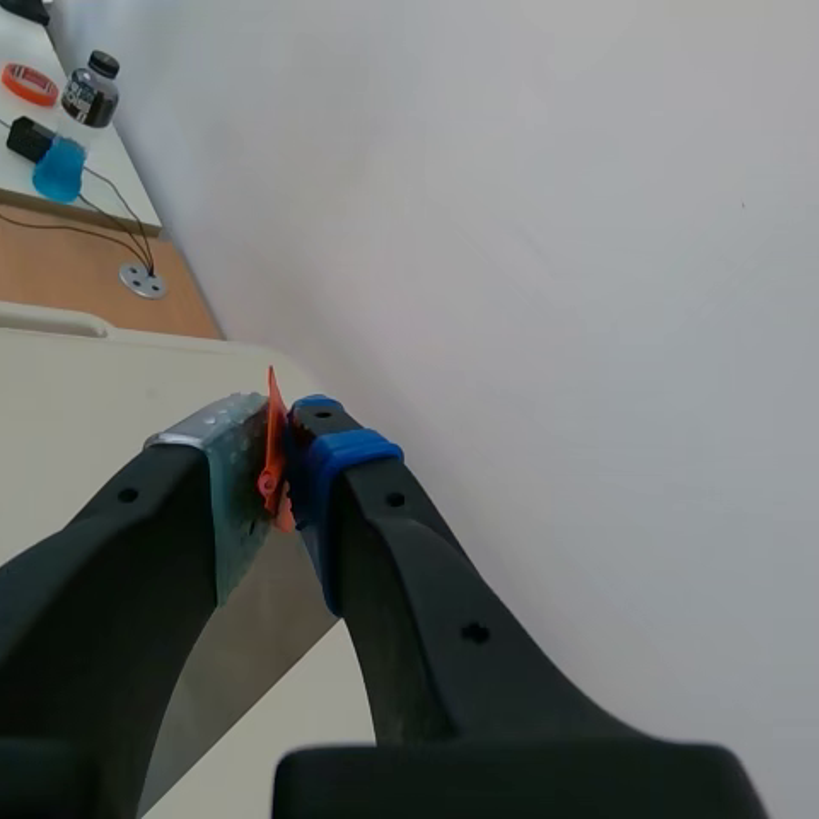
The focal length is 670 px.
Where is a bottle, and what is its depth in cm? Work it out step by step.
Pixel: (91, 98)
Edges: (48, 197), (109, 55)
Size in the image = sqrt((109 - 48)^2 + (197 - 55)^2) = 155 px
Physical size: about 22.6 cm
Distance = focal length * physical size / size in the image = 670 * 22.6 / 155 = 97.7 cm
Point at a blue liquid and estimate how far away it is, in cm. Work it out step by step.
Pixel: (57, 174)
Edges: (50, 199), (70, 141)
Size in the image = sqrt((70 - 50)^2 + (199 - 141)^2) = 61 px
Physical size: about 9.0 cm
Distance = focal length * physical size / size in the image = 670 * 9.0 / 61 = 98.9 cm
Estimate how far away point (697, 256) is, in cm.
56.4
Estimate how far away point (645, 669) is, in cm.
58.4
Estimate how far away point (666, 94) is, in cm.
58.0
